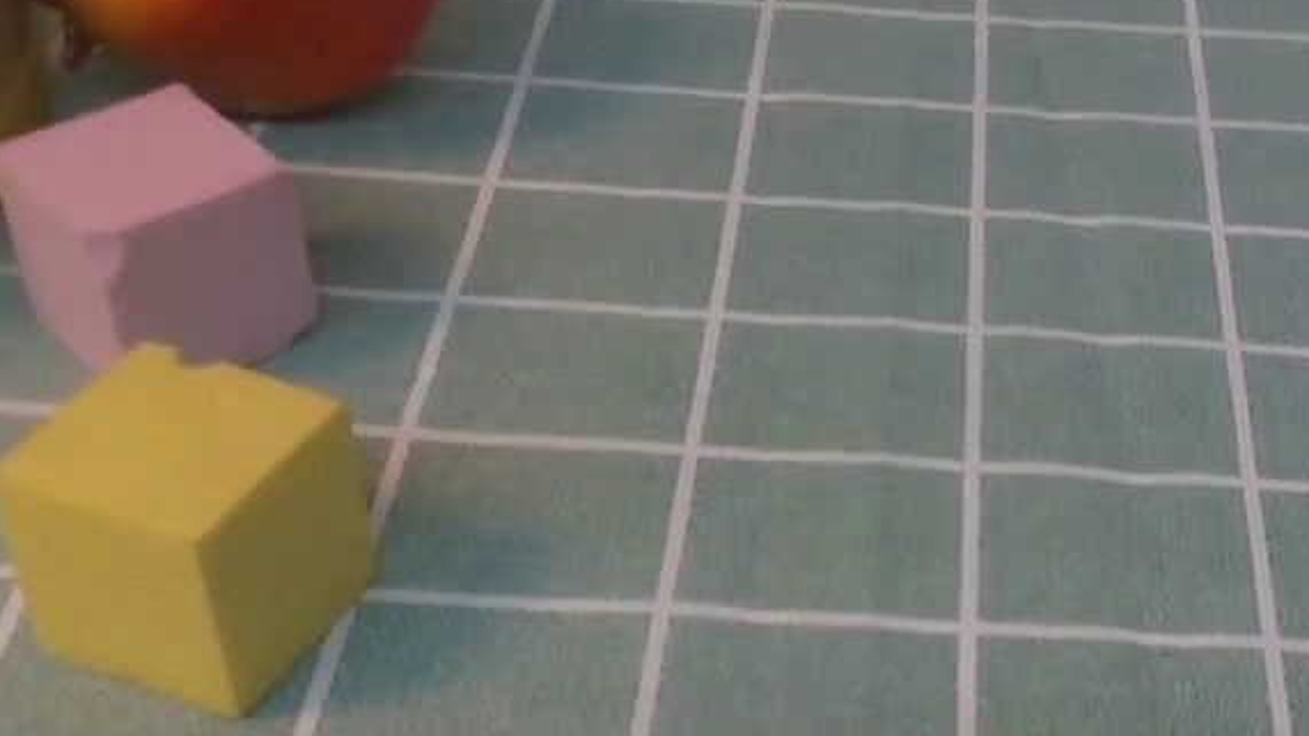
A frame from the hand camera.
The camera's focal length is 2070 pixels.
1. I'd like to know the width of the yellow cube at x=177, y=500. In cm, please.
5.5 cm
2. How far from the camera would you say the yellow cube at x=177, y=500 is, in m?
0.290 m
